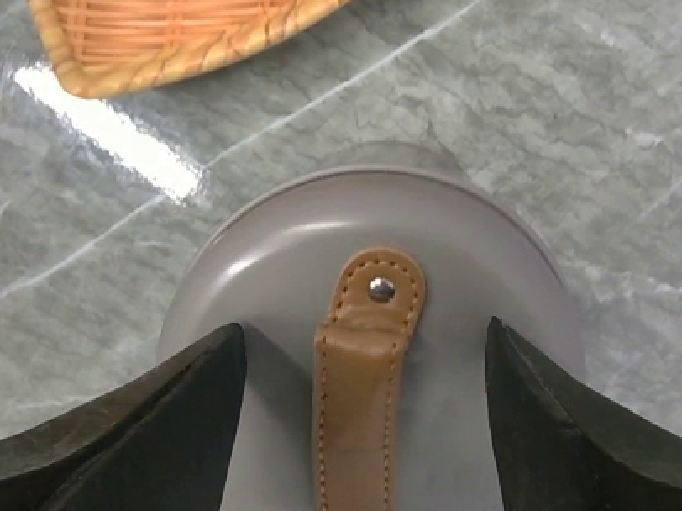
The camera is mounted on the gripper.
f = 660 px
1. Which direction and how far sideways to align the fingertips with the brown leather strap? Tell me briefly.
Looks like 0.002 m right.
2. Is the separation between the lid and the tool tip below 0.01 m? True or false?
False
